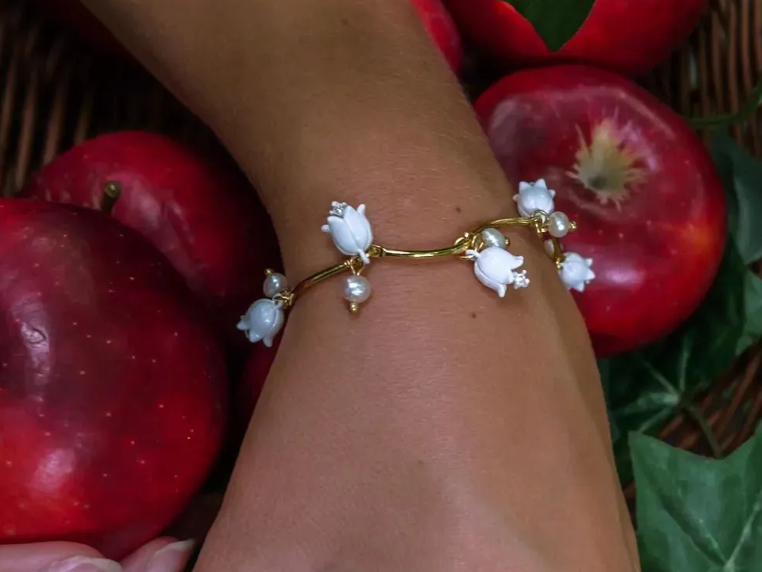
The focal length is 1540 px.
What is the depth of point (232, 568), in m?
0.291
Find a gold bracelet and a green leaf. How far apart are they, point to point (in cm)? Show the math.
Gold bracelet: pixel (466, 246), depth ≈ 30.3 cm
Green leaf: pixel (746, 531), depth ≈ 34.9 cm
Gap in the image plane ≈ 8.6 cm
Depth gap = 34.9 - 30.3 = 4.6 cm
Distance = √(gap in the image plane² + depth gap²) = √(8.6² + 4.6²) = 9.8 cm
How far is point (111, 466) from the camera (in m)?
0.298
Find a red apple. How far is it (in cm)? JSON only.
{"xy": [617, 194], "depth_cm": 37.3}
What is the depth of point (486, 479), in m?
0.289
